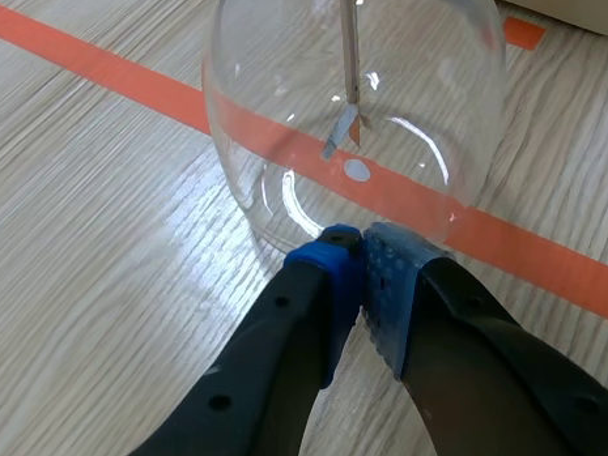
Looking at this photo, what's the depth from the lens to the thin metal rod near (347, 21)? Roughly 12.1cm from the viewpoint.
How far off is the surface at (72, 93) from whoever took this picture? That's 25.1cm.
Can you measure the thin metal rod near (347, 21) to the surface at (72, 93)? About 17.9cm apart.
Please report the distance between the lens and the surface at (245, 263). Roughly 19.3cm from the viewpoint.
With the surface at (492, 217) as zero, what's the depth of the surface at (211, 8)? Around 8.2cm deeper.
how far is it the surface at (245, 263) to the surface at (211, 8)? About 15.7cm, straight-line.
